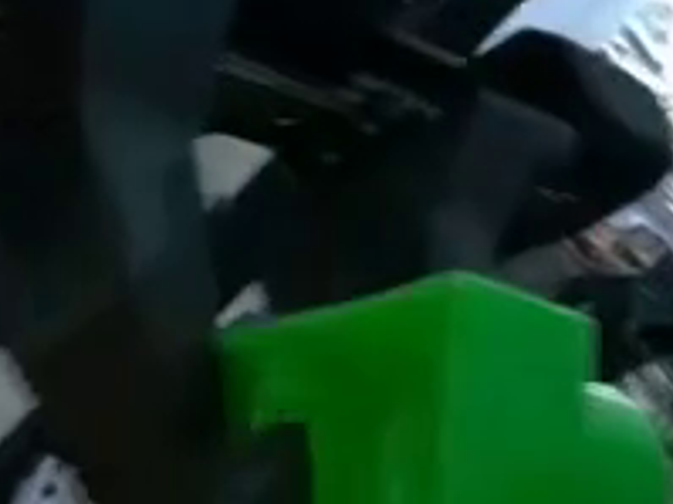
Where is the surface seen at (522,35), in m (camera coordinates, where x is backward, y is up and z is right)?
(-0.207, 0.041, 0.036)

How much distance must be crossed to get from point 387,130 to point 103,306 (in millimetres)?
74

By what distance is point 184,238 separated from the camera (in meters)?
0.13

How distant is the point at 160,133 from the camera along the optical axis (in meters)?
0.14

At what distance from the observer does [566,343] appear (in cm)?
10.3

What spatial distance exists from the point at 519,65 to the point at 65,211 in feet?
0.33

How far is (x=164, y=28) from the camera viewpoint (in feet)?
0.44

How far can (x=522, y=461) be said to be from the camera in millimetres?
99

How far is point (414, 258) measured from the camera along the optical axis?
17.1 cm

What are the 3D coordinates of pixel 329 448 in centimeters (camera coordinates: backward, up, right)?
(-10.7, -1.9, 0.0)

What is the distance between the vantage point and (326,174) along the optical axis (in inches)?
7.65

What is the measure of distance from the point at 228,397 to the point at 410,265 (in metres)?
0.05

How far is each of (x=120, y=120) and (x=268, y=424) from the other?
42mm

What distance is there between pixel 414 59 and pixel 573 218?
0.06 m

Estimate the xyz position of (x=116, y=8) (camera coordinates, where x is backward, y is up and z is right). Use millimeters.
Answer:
(-130, 28, -24)

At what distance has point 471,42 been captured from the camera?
610 mm

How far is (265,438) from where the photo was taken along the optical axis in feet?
0.34
